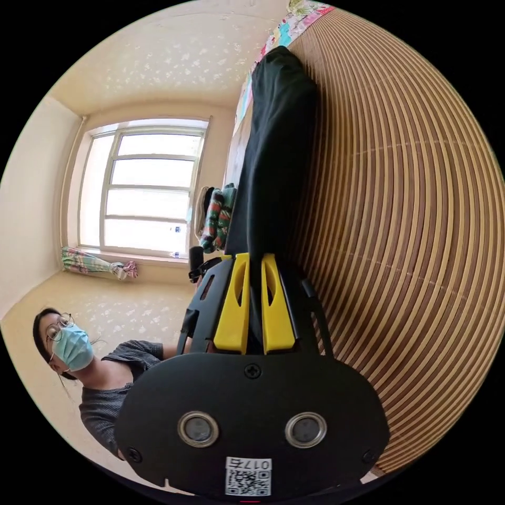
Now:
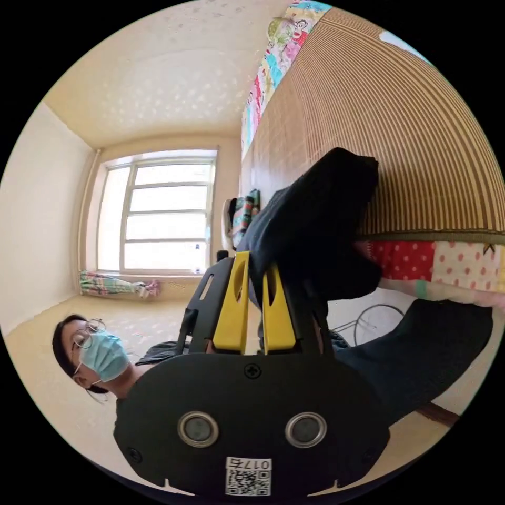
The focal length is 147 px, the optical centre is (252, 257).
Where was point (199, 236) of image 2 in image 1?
[180, 217]
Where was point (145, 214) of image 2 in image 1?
[127, 188]
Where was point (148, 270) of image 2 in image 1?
[127, 249]
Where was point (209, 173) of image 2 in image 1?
[198, 146]
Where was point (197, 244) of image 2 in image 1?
[178, 226]
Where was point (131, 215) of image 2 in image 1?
[113, 189]
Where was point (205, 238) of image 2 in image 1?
[187, 220]
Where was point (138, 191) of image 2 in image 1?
[121, 162]
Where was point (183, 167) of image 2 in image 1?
[171, 138]
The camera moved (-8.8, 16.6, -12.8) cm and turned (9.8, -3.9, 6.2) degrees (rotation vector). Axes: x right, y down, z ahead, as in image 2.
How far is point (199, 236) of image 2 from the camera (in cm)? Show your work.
Match in image 1: (180, 217)
Lens distortion: too large to triangulate
Depth by eye ≈ 196.3 cm
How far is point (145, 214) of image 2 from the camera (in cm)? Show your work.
Match in image 1: (127, 188)
Lens distortion: too large to triangulate
Depth by eye ≈ 178.6 cm
